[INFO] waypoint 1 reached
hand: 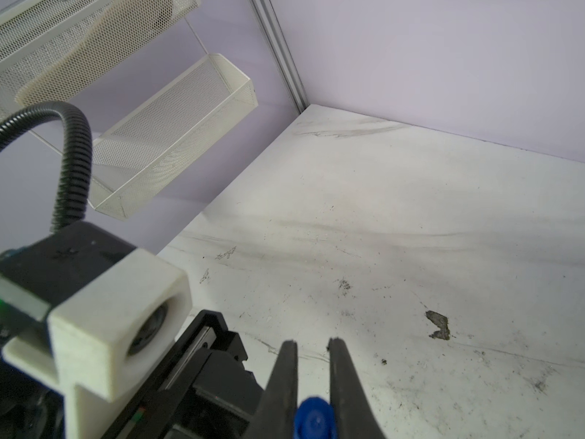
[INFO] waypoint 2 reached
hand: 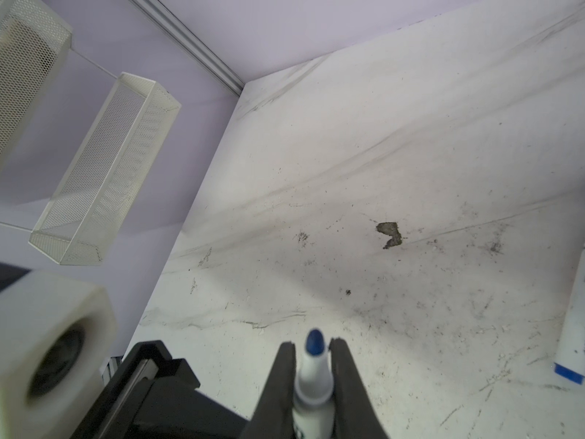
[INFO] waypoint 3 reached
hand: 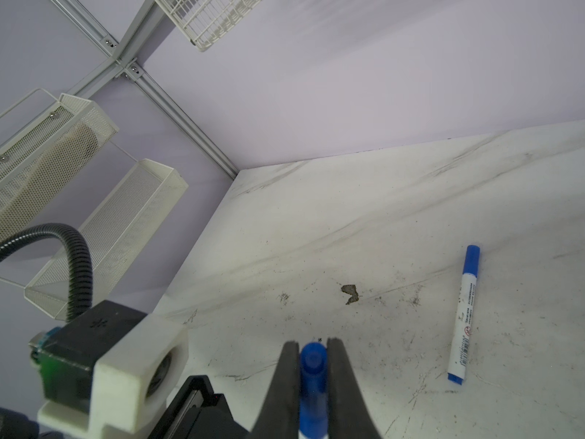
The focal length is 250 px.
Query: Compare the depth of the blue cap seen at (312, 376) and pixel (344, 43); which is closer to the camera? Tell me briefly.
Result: The blue cap seen at (312, 376) sits closer.
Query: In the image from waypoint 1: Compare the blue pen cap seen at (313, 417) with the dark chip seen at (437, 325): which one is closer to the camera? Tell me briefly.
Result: The blue pen cap, it seems.
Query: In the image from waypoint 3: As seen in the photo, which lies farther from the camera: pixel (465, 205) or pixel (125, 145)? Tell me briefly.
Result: I think pixel (125, 145).
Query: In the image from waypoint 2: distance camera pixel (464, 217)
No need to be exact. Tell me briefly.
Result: The camera is 21cm from pixel (464, 217).
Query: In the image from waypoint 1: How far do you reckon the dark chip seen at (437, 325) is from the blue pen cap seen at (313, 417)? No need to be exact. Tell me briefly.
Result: Roughly 26cm.
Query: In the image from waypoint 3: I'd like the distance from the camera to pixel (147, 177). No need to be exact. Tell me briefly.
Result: That's 64cm.
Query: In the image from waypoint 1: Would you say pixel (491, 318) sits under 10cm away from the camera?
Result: no
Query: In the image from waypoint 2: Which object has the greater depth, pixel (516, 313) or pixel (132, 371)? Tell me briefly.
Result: Pixel (516, 313) is further away.
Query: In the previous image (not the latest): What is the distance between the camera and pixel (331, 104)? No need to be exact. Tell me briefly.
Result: The depth is 38cm.
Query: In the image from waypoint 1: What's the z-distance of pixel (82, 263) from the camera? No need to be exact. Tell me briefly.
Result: Its depth is about 8cm.
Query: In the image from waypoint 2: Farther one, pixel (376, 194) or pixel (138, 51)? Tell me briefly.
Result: I think pixel (138, 51).
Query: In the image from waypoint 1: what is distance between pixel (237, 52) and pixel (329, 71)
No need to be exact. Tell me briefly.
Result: My estimate is 21cm.
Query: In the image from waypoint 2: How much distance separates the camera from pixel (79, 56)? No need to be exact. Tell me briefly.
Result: Somewhere near 49cm.
